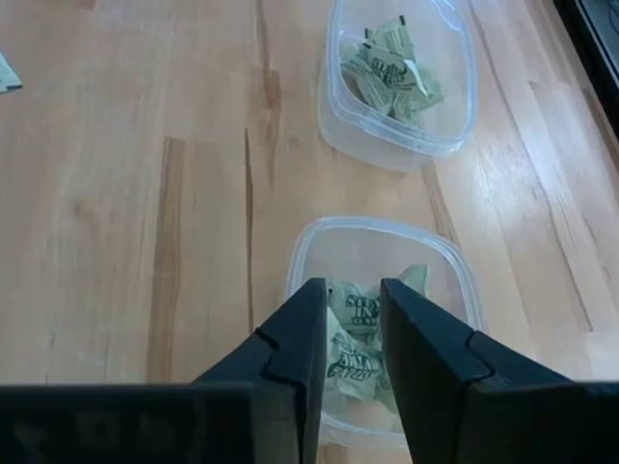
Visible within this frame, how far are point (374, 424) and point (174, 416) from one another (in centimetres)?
17.8

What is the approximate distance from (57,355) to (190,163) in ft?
0.35

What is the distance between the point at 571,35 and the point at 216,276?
0.47 meters

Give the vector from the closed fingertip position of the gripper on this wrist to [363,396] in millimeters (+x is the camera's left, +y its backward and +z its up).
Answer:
(-10, -77, -55)

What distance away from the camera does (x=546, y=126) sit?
352 mm

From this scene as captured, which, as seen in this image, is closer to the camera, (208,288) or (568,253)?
(208,288)

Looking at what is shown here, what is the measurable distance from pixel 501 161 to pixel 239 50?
204 mm

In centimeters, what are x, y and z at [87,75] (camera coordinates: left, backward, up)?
(11.7, -22.2, 8.2)

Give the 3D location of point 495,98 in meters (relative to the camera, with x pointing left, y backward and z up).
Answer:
(-0.156, -0.344, 0.112)

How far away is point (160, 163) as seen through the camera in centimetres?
21.6

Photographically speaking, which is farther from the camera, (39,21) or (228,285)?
(39,21)

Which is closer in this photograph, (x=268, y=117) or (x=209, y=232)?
(x=209, y=232)

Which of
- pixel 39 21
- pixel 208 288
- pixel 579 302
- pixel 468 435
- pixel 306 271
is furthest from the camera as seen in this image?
pixel 579 302

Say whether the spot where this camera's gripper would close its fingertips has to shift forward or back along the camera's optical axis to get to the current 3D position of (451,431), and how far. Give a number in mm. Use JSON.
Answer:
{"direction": "back", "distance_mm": 45}

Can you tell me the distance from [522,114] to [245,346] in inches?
14.08

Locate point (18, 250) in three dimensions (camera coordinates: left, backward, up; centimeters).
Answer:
(12.1, -17.7, -0.8)

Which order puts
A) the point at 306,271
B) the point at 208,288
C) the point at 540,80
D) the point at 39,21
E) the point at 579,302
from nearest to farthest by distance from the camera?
1. the point at 306,271
2. the point at 208,288
3. the point at 39,21
4. the point at 579,302
5. the point at 540,80

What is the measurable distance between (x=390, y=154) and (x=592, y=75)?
0.30 meters

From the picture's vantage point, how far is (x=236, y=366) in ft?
0.21

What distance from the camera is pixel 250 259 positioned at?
21.1cm

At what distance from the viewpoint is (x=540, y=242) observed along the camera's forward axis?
0.949 feet

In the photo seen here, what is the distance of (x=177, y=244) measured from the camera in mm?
201

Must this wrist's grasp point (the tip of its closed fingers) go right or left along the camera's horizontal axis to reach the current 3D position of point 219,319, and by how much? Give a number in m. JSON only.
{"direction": "left", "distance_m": 0.055}

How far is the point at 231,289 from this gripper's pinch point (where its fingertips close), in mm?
105

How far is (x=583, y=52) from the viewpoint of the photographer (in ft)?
1.40

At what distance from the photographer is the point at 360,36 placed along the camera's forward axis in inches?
11.32

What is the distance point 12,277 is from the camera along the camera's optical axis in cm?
17.2
